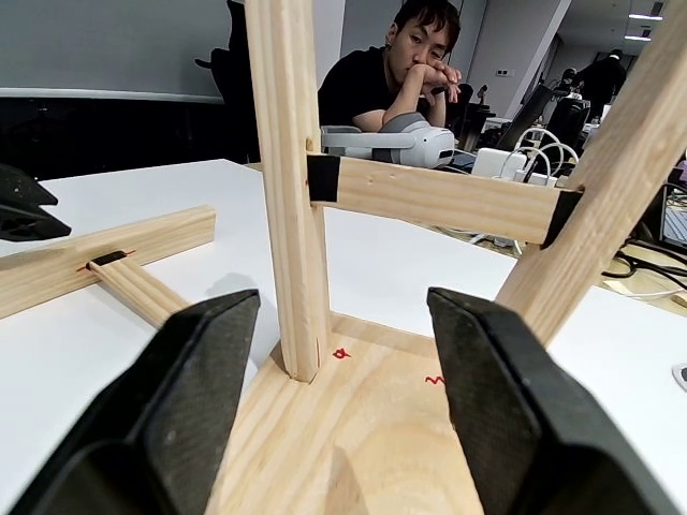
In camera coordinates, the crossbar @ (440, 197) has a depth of 145 millimeters.
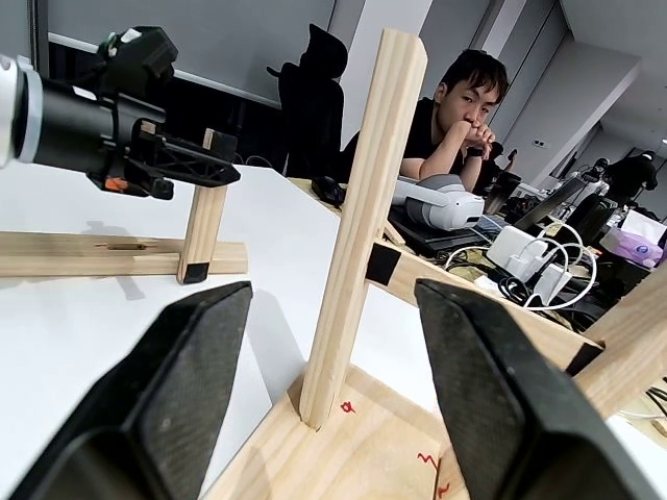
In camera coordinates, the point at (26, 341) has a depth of 204 millimeters.
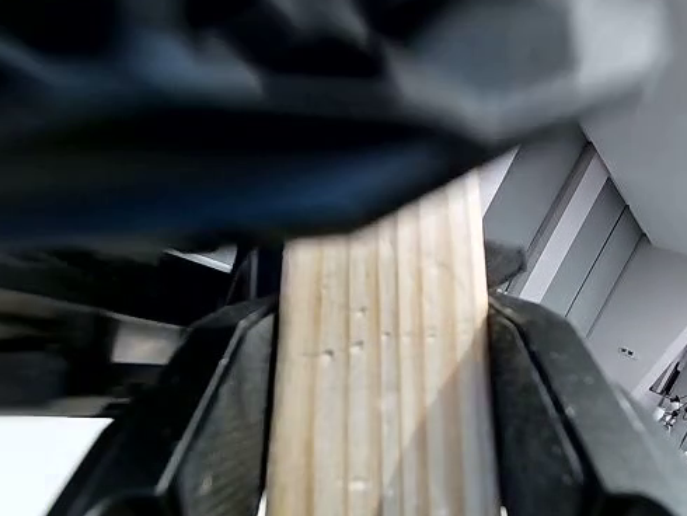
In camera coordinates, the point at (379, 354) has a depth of 80 millimeters.
